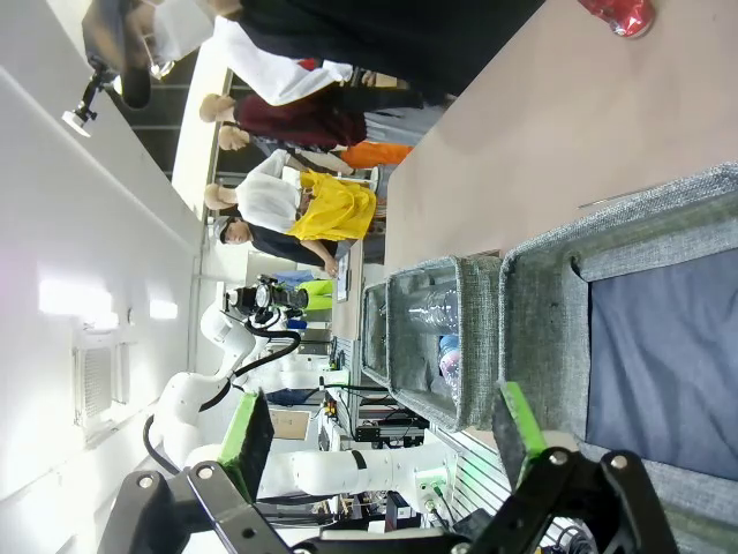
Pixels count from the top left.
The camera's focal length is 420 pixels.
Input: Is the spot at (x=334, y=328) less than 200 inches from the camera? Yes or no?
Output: yes
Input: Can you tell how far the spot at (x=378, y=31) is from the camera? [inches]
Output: The spot at (x=378, y=31) has a depth from the camera of 25.0 inches.
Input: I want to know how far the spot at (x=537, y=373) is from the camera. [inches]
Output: The estimated depth of the spot at (x=537, y=373) from the camera is 15.7 inches.
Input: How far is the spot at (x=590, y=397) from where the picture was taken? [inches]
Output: In this image, the depth of the spot at (x=590, y=397) is roughly 14.1 inches.
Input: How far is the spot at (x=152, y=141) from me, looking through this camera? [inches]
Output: The spot at (x=152, y=141) lies at roughly 189.4 inches from the camera.
